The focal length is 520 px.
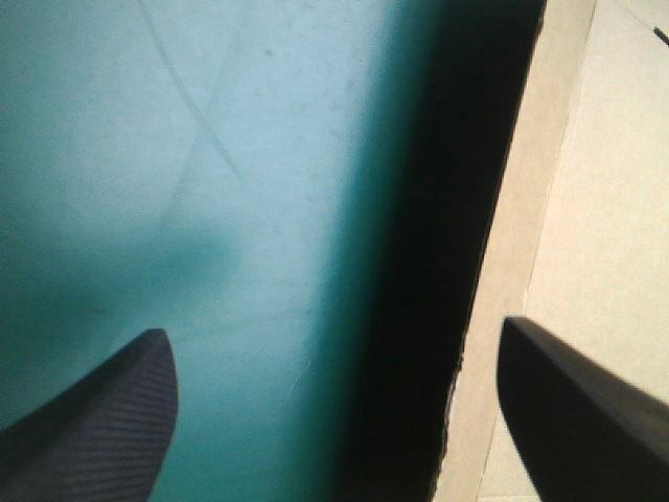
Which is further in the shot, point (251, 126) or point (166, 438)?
point (251, 126)

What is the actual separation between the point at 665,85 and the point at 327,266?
0.857 feet

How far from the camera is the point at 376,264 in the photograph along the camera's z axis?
0.706ft

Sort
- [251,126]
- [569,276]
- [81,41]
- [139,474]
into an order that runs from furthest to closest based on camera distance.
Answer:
[569,276], [251,126], [81,41], [139,474]

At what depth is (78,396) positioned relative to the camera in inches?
3.42

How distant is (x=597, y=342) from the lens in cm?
31.0

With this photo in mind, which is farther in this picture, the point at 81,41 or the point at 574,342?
the point at 574,342

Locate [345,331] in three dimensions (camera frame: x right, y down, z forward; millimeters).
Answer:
(6, 43, 210)

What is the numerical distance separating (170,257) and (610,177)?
0.25 metres

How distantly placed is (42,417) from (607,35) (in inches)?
12.33

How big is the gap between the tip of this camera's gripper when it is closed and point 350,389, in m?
0.10

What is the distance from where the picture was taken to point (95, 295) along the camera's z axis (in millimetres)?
158

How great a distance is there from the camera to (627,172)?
12.18 inches

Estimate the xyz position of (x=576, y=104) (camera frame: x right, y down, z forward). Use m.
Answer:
(0.130, -0.064, 0.276)

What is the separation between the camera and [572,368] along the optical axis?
0.09 metres

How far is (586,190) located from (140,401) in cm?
26.6

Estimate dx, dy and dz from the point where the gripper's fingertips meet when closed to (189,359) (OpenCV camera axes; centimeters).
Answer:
(-4.9, 1.4, 5.6)

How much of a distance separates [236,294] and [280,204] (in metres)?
0.04

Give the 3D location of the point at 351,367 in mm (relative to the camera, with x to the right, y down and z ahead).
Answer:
(9, 59, 213)

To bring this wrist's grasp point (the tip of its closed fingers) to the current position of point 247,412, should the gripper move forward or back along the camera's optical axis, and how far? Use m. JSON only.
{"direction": "forward", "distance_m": 0.070}

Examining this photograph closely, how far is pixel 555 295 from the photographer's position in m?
0.28

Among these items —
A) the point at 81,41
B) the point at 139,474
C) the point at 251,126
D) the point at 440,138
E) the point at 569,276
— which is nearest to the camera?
the point at 139,474

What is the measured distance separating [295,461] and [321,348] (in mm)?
45

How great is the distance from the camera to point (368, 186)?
209 mm

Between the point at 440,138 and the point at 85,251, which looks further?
the point at 440,138

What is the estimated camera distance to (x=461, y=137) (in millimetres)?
234

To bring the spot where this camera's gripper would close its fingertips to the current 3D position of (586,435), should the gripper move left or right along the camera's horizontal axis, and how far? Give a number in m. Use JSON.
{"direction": "right", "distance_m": 0.039}
